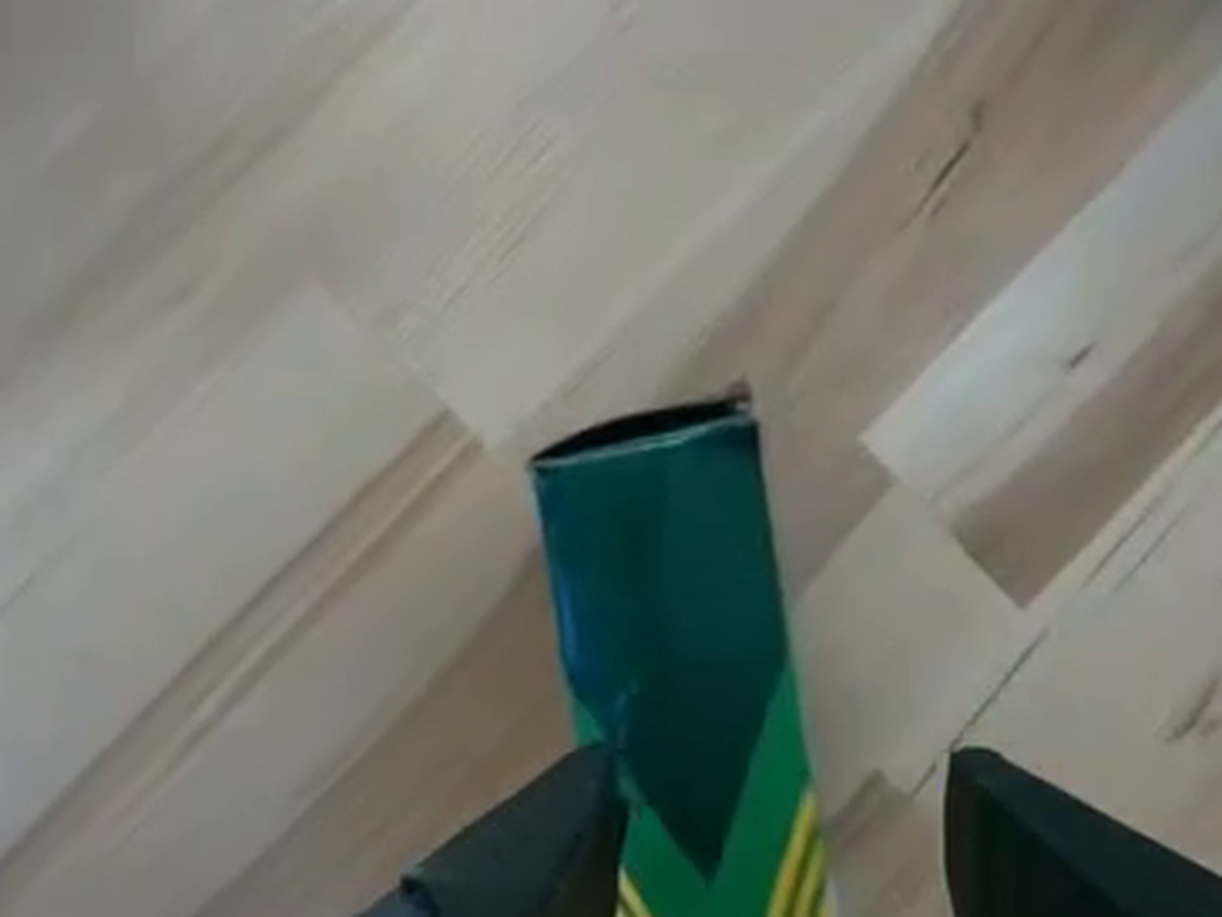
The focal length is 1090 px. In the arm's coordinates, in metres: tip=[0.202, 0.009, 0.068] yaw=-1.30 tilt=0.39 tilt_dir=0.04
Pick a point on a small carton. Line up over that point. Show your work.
Small carton: at (679, 757)
Where the gripper would land: (747, 762)
Error right in the picture ≈ -0.009 m
Error up in the picture ≈ 0.000 m
Picture right, in the arm's axes = (cos(yaw), sin(yaw)) = (cos(-1.30), sin(-1.30)) = (0.267, -0.964)
Picture up, in the arm's axes = (-sin(yaw), cos(yaw)) = (0.964, 0.267)
Move = error right * picture right + error up * picture up = -0.009 * (0.267, -0.964) + 0.000 * (0.964, 0.267) = (-0.002, 0.009) m
New position = tip + move = (0.202, 0.009) + (-0.002, 0.009) = (0.200, 0.018) m
Length of the move = sqrt((-0.002)^2 + 0.009^2) = 0.009 m
Already lined up (within 0.02 m)? 0.009 < 0.02, so yes
